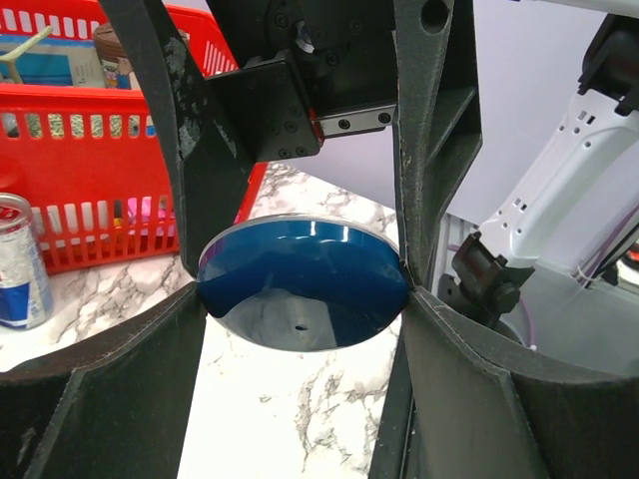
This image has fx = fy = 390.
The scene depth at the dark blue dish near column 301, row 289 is eleven centimetres.
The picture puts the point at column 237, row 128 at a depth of twenty centimetres.
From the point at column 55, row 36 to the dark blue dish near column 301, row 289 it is sixty-one centimetres.
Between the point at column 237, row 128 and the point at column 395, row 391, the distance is thirty-eight centimetres.
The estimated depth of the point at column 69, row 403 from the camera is seven centimetres.
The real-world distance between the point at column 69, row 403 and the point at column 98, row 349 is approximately two centimetres.
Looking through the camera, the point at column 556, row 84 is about sixty-two centimetres away.
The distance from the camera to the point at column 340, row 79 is eighteen centimetres.
